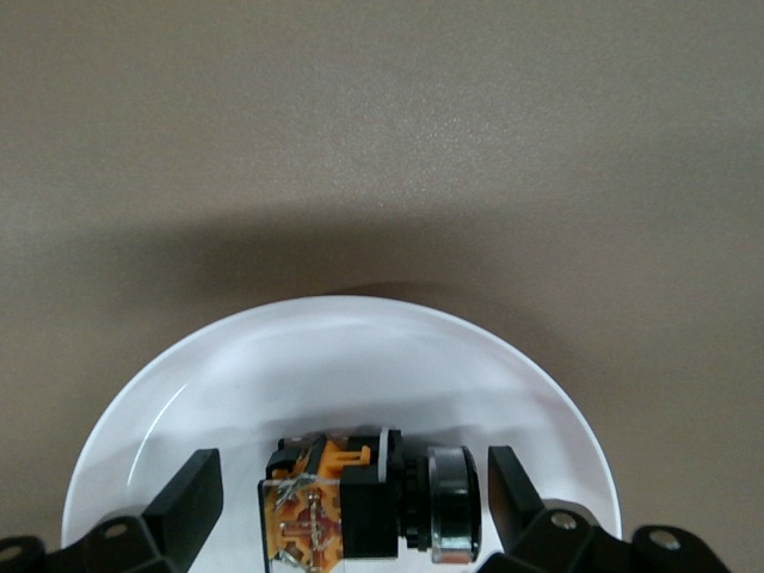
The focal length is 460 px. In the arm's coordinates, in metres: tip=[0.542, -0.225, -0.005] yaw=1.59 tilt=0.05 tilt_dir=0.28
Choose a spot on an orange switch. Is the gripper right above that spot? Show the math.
Orange switch: pixel (358, 501)
Spot straight below the gripper: (354, 456)
Error right in the picture ≈ 0.003 m
Error up in the picture ≈ 0.000 m
Picture right, in the arm's axes = (cos(yaw), sin(yaw)) = (cos(1.59), sin(1.59)) = (-0.019, 1.000)
Picture up, in the arm's axes = (-sin(yaw), cos(yaw)) = (-1.000, -0.019)
Move = error right · picture right + error up · picture up = 0.003 · (-0.019, 1.000) + 0.000 · (-1.000, -0.019) = (0.000, 0.003) m
Target = tip + move = (0.542, -0.225) + (0.000, 0.003) = (0.542, -0.222) m
Length of the move = √(0.000² + 0.003²) = 0.003 m
Lined up (within 0.02 m)? 0.003 < 0.02, so yes
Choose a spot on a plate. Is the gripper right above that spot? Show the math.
Plate: pixel (358, 358)
Spot straight below the gripper: (354, 456)
Error right in the picture ≈ 0.003 m
Error up in the picture ≈ 0.037 m
Picture right, in the arm's axes = (cos(yaw), sin(yaw)) = (cos(1.59), sin(1.59)) = (-0.019, 1.000)
Picture up, in the arm's axes = (-sin(yaw), cos(yaw)) = (-1.000, -0.019)
Move = error right · picture right + error up · picture up = 0.003 · (-0.019, 1.000) + 0.037 · (-1.000, -0.019) = (-0.037, 0.002) m
Target = tip + move = (0.542, -0.225) + (-0.037, 0.002) = (0.505, -0.223) m
Length of the move = √((-0.037)² + 0.002²) = 0.037 m
Lined up (within 0.02 m)? 0.037 ≥ 0.02, so no
